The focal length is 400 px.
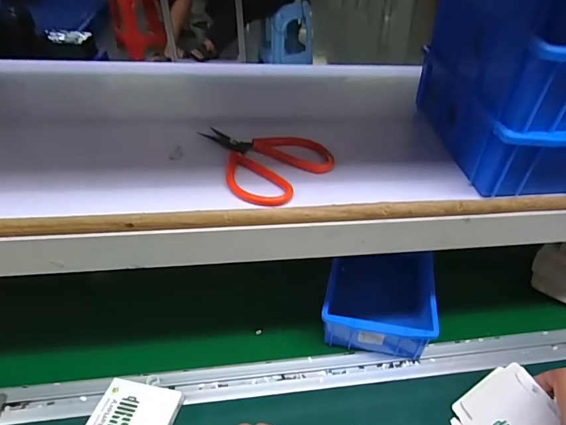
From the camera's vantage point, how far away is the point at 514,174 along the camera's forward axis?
12.46 inches

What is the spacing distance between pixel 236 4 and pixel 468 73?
2.426m

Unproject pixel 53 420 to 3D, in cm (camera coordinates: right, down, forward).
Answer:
(-23.5, 21.8, 41.4)

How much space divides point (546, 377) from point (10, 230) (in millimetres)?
479

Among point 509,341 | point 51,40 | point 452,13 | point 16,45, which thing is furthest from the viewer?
point 51,40

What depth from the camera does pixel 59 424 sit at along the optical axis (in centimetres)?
41.0

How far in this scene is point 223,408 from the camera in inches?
16.59

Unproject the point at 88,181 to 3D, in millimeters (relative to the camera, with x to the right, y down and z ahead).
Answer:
(-270, -37, 604)

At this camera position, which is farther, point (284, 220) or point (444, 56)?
point (444, 56)

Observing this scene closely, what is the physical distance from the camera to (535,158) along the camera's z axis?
1.005 feet

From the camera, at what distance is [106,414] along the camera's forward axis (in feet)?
1.300

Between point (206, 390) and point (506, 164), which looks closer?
point (506, 164)

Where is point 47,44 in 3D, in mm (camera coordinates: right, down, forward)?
(-1273, -892, 2473)

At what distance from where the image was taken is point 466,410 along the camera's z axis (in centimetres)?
38.9

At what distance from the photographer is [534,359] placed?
475 mm

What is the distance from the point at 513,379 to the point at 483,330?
33.3cm

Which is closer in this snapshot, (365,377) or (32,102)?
(365,377)

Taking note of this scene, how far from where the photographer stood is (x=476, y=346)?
0.472 m

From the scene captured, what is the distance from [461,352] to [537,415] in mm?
124

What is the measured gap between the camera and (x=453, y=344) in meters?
0.475

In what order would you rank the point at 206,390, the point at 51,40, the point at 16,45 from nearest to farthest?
1. the point at 206,390
2. the point at 16,45
3. the point at 51,40

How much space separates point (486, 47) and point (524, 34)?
47 mm

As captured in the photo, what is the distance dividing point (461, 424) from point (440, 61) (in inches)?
14.85
